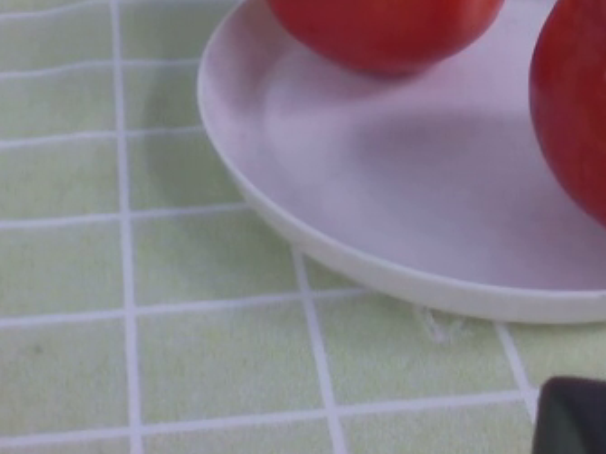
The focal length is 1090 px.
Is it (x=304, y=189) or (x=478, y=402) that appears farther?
(x=304, y=189)

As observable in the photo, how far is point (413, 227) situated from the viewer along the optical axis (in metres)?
0.311

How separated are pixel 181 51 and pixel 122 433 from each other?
0.537 ft

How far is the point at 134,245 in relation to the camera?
305 mm

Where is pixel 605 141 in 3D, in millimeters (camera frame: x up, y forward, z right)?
(21, 281, 75)

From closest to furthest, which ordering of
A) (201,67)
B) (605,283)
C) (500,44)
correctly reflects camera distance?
(605,283) → (201,67) → (500,44)

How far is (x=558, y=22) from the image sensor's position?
11.56 inches

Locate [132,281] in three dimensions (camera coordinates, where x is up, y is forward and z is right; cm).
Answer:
(-1.5, 29.4, -4.6)

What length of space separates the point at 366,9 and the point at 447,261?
8.1cm

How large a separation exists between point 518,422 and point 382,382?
33 millimetres

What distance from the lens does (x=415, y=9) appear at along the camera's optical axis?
32.5 centimetres

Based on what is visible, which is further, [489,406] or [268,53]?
[268,53]

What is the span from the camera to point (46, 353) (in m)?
0.275

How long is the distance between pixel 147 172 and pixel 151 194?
1.0cm

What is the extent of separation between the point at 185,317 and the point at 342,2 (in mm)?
109

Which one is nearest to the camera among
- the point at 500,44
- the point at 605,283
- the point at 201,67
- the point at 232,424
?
the point at 232,424

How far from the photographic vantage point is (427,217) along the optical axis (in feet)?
1.029

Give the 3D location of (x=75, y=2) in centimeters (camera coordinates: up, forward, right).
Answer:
(8.4, 40.1, -8.5)

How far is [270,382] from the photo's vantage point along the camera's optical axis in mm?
269

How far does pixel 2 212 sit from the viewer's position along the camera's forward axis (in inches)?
12.38

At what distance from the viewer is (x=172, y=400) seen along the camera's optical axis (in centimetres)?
26.4

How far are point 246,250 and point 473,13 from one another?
0.336ft

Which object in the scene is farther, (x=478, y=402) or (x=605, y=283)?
(x=605, y=283)
